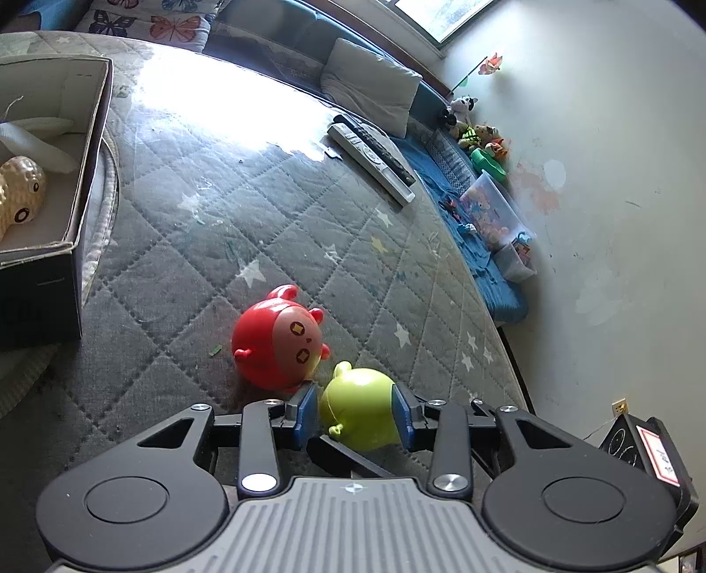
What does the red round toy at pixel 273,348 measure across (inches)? About 1.8 in.
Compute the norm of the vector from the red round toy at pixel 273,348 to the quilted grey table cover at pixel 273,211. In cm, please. About 15.7 cm.
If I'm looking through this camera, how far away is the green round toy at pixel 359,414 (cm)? About 15.6 cm.
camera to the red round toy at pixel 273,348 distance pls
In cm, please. About 14.9 cm.
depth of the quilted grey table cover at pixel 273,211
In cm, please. About 26.5 cm.
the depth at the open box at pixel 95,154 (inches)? About 3.9 in.
